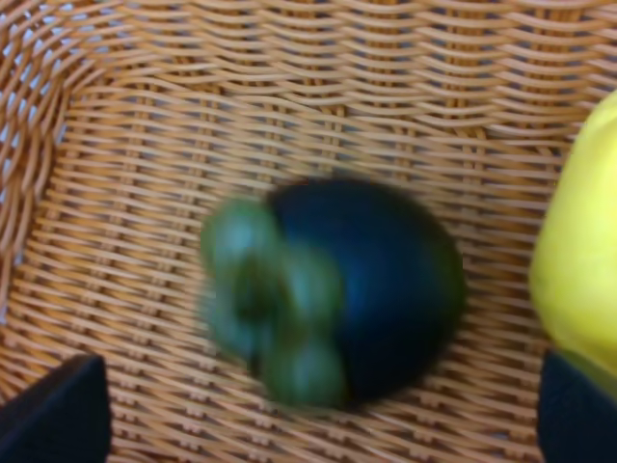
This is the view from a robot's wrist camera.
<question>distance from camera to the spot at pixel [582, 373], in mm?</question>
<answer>104 mm</answer>
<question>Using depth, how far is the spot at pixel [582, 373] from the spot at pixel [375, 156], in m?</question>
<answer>0.110 m</answer>
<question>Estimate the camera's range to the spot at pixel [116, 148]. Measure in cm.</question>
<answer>21.4 cm</answer>
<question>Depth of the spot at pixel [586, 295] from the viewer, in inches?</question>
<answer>5.0 in</answer>
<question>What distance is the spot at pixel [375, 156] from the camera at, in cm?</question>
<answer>19.7 cm</answer>
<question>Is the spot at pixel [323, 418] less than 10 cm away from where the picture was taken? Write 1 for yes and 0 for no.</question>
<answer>0</answer>
